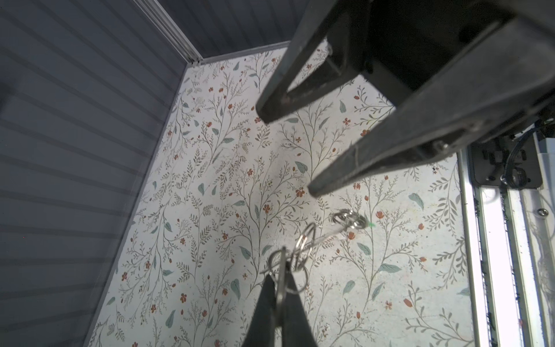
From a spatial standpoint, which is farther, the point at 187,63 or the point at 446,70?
the point at 187,63

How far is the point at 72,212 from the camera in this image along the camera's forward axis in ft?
1.474

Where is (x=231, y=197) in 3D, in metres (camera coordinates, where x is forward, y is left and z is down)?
(0.438, 0.103, 0.050)

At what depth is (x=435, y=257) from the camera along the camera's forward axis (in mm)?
281

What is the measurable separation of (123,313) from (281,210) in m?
0.430

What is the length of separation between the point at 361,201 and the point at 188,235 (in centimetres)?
37.8

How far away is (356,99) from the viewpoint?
1.324 ft

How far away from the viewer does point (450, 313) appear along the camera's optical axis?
0.846ft

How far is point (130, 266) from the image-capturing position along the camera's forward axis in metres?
0.480

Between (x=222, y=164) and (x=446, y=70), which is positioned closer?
(x=446, y=70)

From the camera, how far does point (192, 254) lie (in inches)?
16.83

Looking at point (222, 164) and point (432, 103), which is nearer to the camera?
point (432, 103)

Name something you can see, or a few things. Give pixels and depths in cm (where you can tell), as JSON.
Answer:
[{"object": "keys", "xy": [348, 220], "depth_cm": 33.0}, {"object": "wire ring", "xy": [282, 261]}]

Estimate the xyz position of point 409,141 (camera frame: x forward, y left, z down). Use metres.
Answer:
(0.067, -0.045, -0.010)

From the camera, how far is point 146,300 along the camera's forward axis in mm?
433

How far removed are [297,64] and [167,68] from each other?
71.4cm

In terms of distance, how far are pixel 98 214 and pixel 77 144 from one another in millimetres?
166

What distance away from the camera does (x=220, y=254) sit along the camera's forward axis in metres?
0.405
